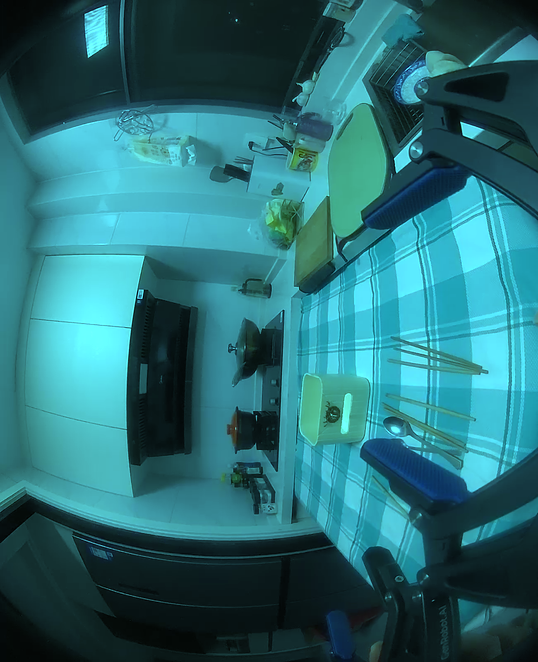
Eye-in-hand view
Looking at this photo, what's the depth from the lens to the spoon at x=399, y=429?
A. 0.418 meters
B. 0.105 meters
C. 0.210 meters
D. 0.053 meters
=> A
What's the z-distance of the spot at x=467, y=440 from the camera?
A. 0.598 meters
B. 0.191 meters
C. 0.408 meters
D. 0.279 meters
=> D
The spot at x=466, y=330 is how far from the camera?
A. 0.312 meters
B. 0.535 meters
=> A
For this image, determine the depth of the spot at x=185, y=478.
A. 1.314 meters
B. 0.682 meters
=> A
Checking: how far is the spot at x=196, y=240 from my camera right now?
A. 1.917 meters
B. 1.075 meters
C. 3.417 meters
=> B
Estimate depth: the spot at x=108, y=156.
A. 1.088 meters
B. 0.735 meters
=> B
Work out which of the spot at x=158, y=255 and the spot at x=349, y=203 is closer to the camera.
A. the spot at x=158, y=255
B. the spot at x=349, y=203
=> B
